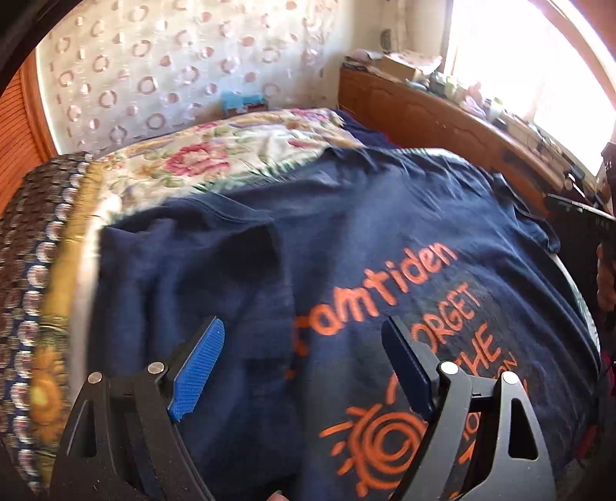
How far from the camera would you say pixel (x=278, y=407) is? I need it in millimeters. ~109 millimeters.
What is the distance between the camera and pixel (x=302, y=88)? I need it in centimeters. ~153.3 centimeters.
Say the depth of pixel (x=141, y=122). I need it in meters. ~1.214 meters.
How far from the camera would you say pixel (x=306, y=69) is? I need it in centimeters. ~141.5 centimeters.
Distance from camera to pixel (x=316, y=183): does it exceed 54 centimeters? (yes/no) No.
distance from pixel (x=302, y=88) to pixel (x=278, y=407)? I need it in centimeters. ~202.1 centimeters.
